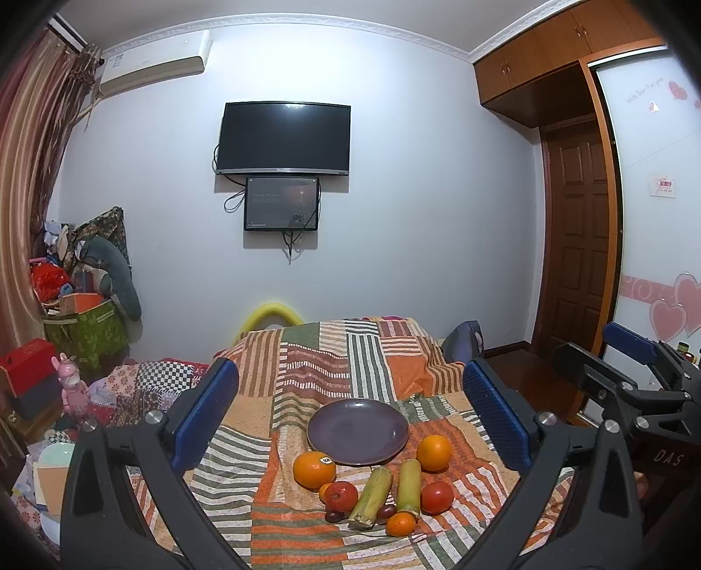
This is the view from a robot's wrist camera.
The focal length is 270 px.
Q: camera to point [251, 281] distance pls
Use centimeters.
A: About 141.4 centimeters
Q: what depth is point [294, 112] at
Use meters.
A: About 1.241 meters
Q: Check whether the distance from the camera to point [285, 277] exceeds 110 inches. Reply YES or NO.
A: NO
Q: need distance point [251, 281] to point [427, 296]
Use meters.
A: About 1.086 meters
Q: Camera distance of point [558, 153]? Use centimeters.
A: About 153.9 centimeters
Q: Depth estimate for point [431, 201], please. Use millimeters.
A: About 1600 millimeters
